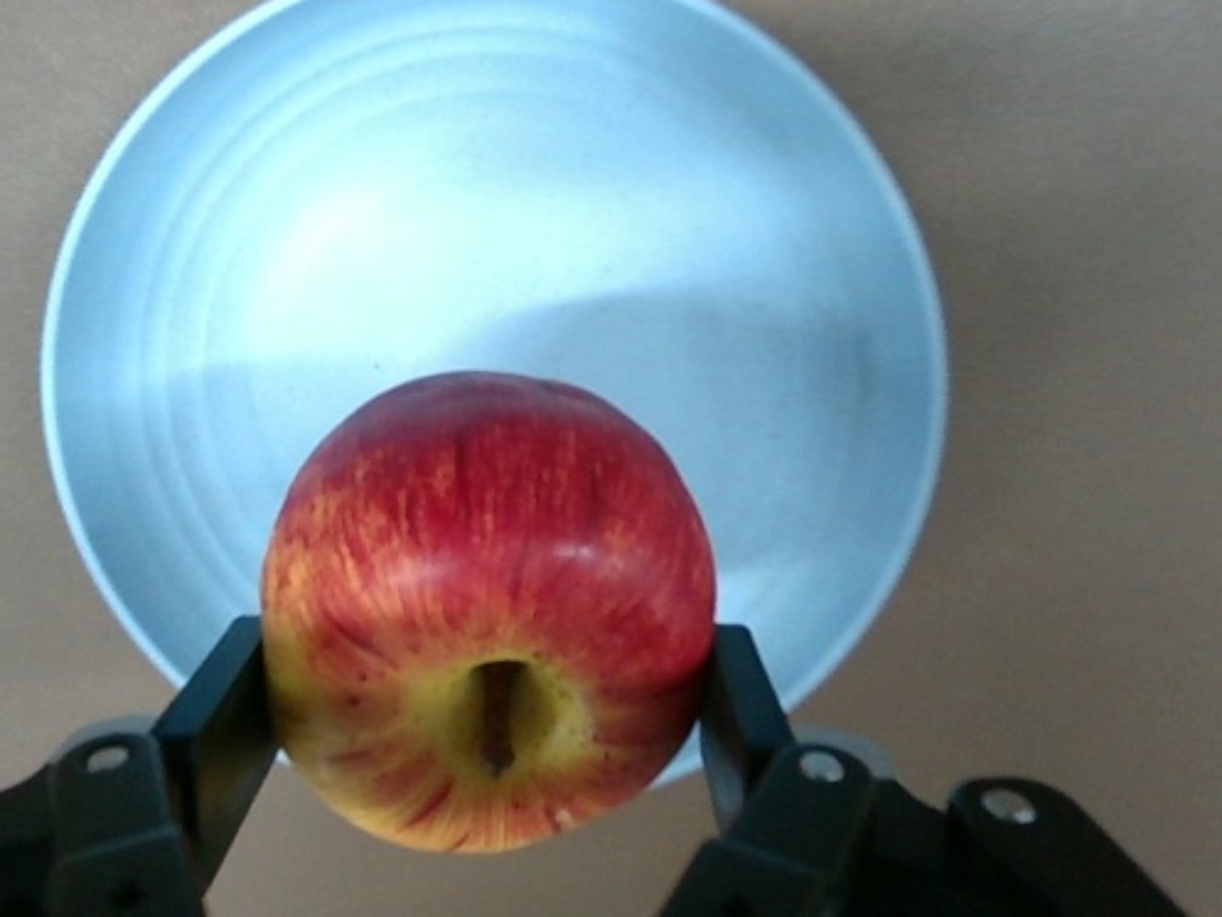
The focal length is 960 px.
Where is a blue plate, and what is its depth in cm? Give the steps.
Location: (534, 161)
Edges: (49, 303), (941, 335)
Span in pixels = sqrt((941 - 49)^2 + (335 - 303)^2) = 893 px
Actual span ≈ 19.3 cm
Depth = focal length * actual span / span in pixels = 960 * 19.3 / 893 = 20.7 cm
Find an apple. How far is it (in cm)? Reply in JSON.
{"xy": [490, 586], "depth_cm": 12.3}
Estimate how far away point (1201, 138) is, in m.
0.222
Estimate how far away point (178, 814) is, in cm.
10.8
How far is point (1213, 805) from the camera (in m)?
0.264
